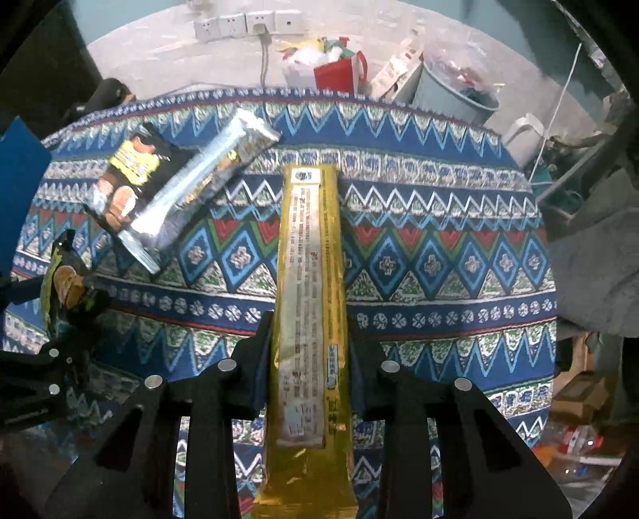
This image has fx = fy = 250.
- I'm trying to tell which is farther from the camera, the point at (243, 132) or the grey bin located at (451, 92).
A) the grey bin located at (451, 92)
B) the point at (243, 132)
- A)
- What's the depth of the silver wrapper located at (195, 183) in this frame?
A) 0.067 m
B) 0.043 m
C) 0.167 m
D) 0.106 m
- C)
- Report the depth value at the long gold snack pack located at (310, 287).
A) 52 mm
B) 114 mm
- B)
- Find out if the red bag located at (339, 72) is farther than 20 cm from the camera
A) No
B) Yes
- B)
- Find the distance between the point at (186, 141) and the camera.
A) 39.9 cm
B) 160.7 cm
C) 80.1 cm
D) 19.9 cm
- D)
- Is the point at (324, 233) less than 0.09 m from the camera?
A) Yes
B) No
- B)
